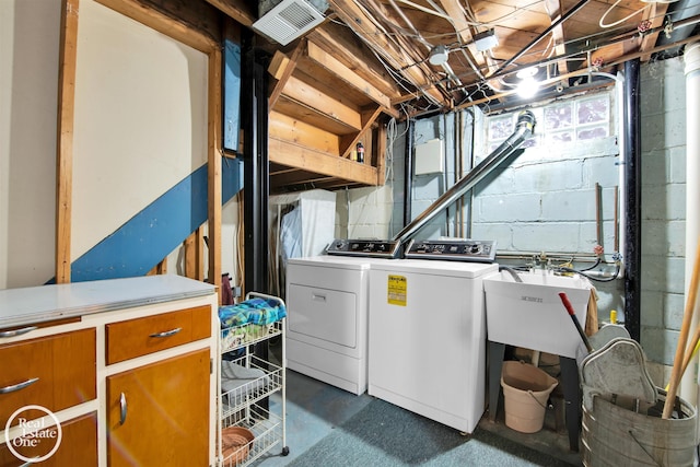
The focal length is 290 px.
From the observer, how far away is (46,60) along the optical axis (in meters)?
1.29

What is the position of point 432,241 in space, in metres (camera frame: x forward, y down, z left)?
(2.42, 0.06, -0.68)

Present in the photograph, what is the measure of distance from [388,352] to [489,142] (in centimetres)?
204

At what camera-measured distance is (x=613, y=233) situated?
204 centimetres

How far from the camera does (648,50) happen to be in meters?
1.83

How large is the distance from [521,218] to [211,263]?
2.34 metres

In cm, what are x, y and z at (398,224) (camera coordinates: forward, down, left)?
(307, -9, -51)

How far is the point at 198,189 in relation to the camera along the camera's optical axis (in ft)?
5.76

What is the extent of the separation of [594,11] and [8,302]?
3.04 m

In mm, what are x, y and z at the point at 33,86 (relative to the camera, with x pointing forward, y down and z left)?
(1256, -630, 1361)

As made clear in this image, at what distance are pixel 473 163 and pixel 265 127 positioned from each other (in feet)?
5.98

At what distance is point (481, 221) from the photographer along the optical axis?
2.57 m

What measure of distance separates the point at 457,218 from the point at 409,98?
1148 mm

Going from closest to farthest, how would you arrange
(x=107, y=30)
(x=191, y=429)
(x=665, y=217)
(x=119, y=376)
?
1. (x=119, y=376)
2. (x=191, y=429)
3. (x=107, y=30)
4. (x=665, y=217)

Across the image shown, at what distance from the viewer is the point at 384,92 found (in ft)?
8.30

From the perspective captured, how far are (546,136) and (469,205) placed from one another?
0.77 meters

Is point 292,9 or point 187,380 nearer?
point 187,380

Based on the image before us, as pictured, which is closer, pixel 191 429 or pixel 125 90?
pixel 191 429

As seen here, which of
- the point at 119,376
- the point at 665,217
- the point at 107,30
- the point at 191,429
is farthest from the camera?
the point at 665,217

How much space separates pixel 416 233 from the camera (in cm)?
286

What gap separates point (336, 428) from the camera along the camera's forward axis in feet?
5.76

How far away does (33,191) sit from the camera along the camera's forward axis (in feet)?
4.11
